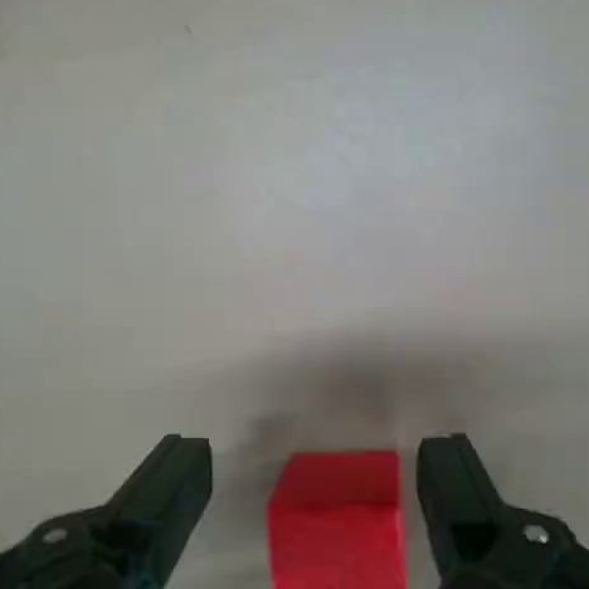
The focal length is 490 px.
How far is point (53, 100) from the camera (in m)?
0.219
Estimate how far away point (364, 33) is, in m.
0.207
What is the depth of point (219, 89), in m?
0.213
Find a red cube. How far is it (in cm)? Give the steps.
Pixel: (335, 515)
Edges: (266, 522), (403, 519)
Size in the image = sqrt((403 - 266)^2 + (522 - 519)^2) = 137 px
True size: about 4.9 cm
Depth = focal length * true size / size in the image = 490 * 4.9 / 137 = 17.5 cm
